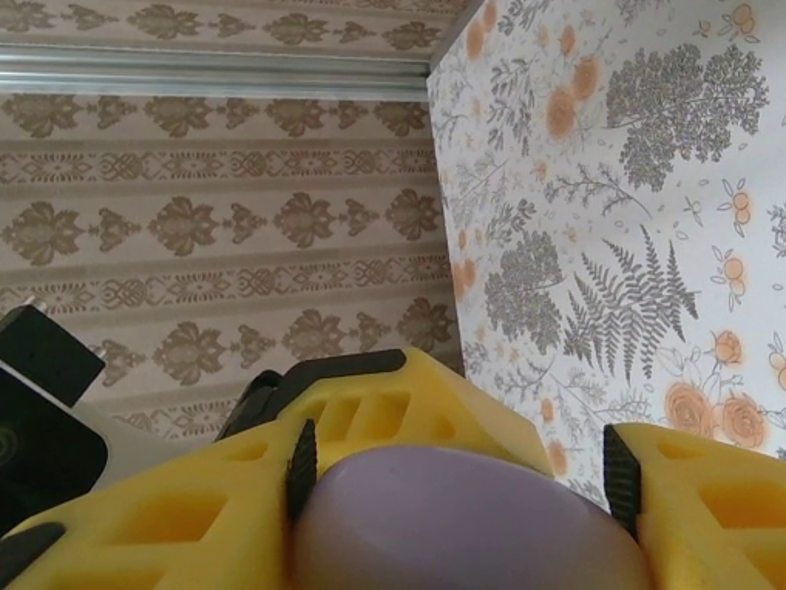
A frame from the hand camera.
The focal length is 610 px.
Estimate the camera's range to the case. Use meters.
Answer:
0.068
